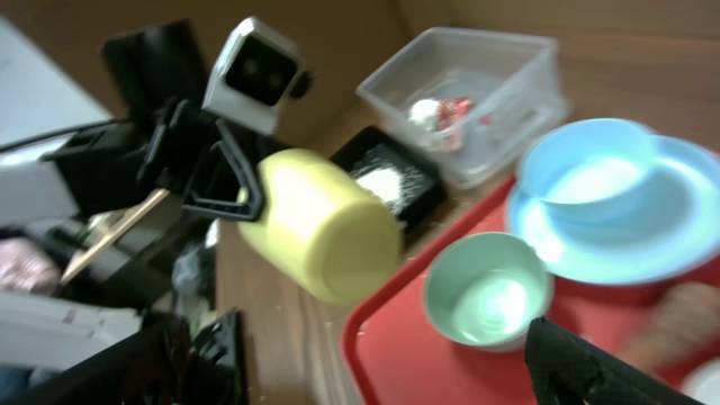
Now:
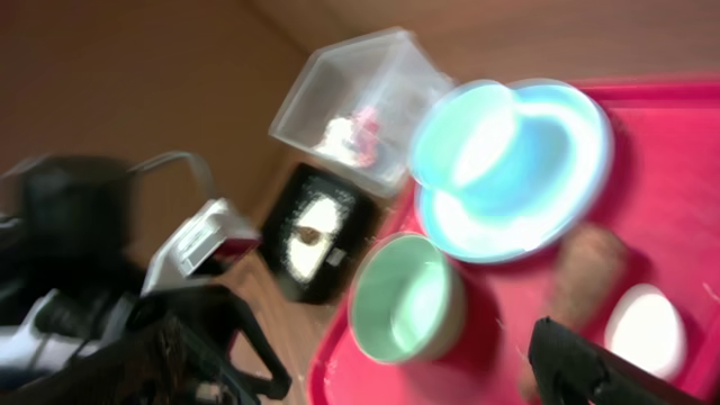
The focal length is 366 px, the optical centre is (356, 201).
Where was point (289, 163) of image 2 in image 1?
[356, 123]
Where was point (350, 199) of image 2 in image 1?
[419, 177]
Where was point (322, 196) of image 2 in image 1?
[385, 165]
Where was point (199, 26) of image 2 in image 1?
out of view
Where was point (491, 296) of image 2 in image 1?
[567, 312]
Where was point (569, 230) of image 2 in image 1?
[672, 279]
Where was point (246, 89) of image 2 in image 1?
[334, 37]
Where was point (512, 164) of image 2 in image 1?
[625, 203]
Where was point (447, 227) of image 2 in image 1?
[532, 238]
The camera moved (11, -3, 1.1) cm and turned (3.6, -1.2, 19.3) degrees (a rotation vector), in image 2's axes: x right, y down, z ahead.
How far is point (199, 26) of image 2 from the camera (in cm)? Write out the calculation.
Same point in image 1: out of view, so can't triangulate
Estimated depth ≈ 79.5 cm
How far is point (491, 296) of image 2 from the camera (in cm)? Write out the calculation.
Same point in image 1: (567, 312)
Lens distortion: small
With the camera's turn undone = (567, 312) rotated by (-3.6, 1.2, -19.3) degrees = (610, 259)
Disparity in x = 610 - 491 = 119 px
Pixels from centre = 610 - 356 = 254 px
Depth = (focal length × move right - pixels from centre × move ahead) / disparity = (366 × 11 - 254 × 1.1) / 119 = (4026 - 279.4) / 119 = 3746.6 / 119 = 31.5 cm
